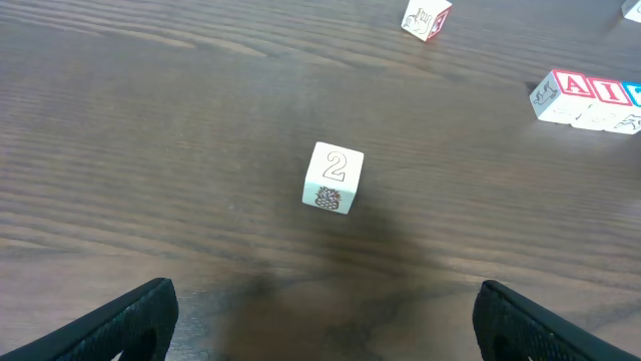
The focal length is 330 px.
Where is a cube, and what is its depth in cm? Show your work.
Location: (562, 96)
Endpoints: (545, 78), (578, 115)
Apparent span = sqrt((578 - 545)^2 + (115 - 78)^2) = 50 px
Physical span: about 4.1 cm
Depth = focal length * physical span / apparent span = 330 * 4.1 / 50 = 27.1 cm
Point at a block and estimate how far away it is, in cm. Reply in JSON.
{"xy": [333, 175], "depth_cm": 18.6}
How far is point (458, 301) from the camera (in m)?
0.190
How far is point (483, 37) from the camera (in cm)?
33.4
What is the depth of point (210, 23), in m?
0.294
